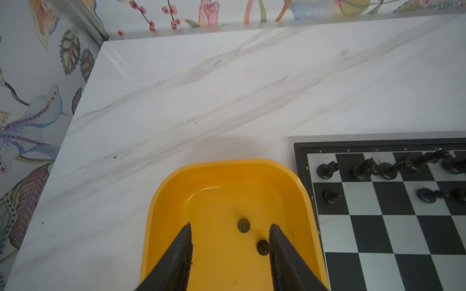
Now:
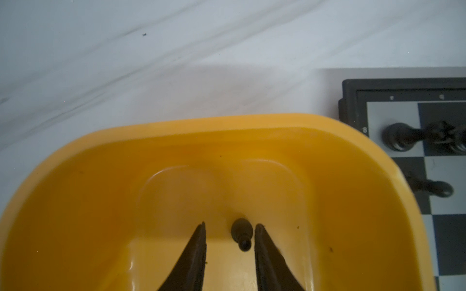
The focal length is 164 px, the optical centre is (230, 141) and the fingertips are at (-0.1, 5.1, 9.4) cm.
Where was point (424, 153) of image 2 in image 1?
[341, 180]
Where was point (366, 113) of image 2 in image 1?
[307, 159]
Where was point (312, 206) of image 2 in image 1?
[284, 210]
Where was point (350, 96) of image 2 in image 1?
[297, 151]
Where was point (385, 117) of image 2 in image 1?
[318, 161]
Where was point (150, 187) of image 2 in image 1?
[197, 198]
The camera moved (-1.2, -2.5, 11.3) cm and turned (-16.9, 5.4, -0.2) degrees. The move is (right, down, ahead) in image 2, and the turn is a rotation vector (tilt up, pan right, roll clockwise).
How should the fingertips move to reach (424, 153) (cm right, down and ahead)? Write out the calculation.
Same point in image 1: (341, 180)
Lens distortion: small
With the camera's turn undone = (341, 180) rotated by (16.9, -5.4, 0.2) degrees = (317, 130)
Disparity in x = 317 - 424 = -107 px
Pixels from centre = 317 - 230 = 87 px
Depth = (focal length × move right - pixels from centre × move ahead) / disparity = (164 × (-1.2) - 87 × 11.3) / (-107) = (-196.8 - 983.1) / (-107) = -1179.9 / (-107) = 11.0 cm
Right of the camera = (x - centre x) × depth / focal length = (424 - 230) × 11.0 / 164 = 13.0 cm
Down from the camera = (y - centre y) × depth / focal length = (153 - 141) × 11.0 / 164 = 0.8 cm
Offset = (right, down, depth) - fingertips = (13.0, 0.8, 11.0) - (-0.1, 5.1, 9.4) = (13.1, -4.3, 1.6) cm
Would closing now pinch that exact spot? no
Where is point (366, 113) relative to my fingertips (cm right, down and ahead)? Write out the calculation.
Same point in image 1: (307, 159)
Lens distortion: small
With the camera's turn undone = (307, 159) rotated by (16.9, -5.4, 0.2) degrees = (290, 111)
Disparity in x = 290 - 366 = -76 px
Pixels from centre = 290 - 230 = 60 px
Depth = (focal length × move right - pixels from centre × move ahead) / disparity = (164 × (-1.2) - 60 × 11.3) / (-76) = (-196.8 - 678) / (-76) = -874.8 / (-76) = 11.5 cm
Right of the camera = (x - centre x) × depth / focal length = (366 - 230) × 11.5 / 164 = 9.5 cm
Down from the camera = (y - centre y) × depth / focal length = (113 - 141) × 11.5 / 164 = -2.0 cm
Offset = (right, down, depth) - fingertips = (9.5, -2.0, 11.5) - (-0.1, 5.1, 9.4) = (9.6, -7.1, 2.1) cm
Would closing now pinch that exact spot? no
